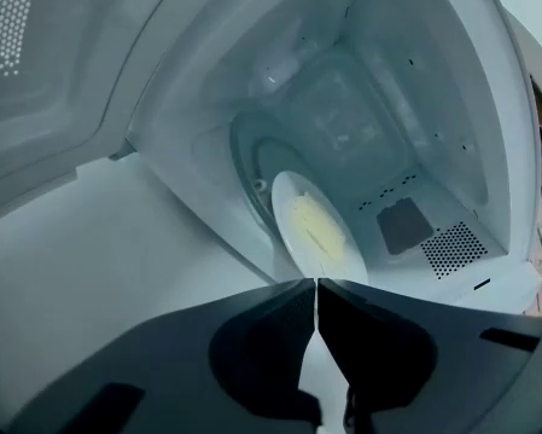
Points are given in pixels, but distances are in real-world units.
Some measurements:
Distance (the spot at pixel 341,168, the spot at pixel 345,106) - 4.7 inches
the spot at pixel 190,213 camera depth - 5.9 inches
the microwave at 411,82 depth - 5.8 inches
